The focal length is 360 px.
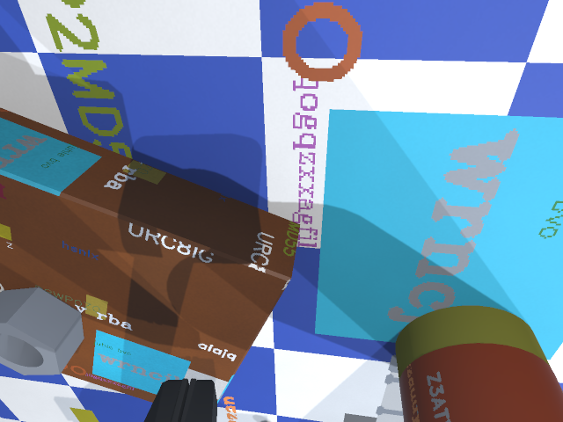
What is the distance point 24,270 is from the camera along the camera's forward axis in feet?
0.36

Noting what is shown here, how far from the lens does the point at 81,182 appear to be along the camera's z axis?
94mm

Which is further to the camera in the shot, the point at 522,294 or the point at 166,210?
the point at 522,294

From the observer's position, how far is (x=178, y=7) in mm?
84

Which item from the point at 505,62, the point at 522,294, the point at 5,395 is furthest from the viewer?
the point at 5,395

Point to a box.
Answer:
(137,259)

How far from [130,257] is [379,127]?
0.244 ft

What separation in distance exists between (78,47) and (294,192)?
2.68 inches

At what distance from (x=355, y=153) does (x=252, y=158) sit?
1.15 inches

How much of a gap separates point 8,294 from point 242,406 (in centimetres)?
12.7

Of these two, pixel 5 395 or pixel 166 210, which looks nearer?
pixel 166 210

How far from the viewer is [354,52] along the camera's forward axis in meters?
0.08

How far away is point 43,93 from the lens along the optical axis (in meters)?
0.10

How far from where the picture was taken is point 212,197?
4.28 inches

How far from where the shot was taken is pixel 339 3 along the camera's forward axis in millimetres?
79

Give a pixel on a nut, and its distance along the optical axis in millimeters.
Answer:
[39,330], 106 millimeters

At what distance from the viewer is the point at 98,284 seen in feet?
0.35

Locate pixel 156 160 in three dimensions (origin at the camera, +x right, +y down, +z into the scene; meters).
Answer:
(-0.038, -0.015, 0.109)

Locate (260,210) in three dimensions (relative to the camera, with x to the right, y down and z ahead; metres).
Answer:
(-0.006, 0.000, 0.112)
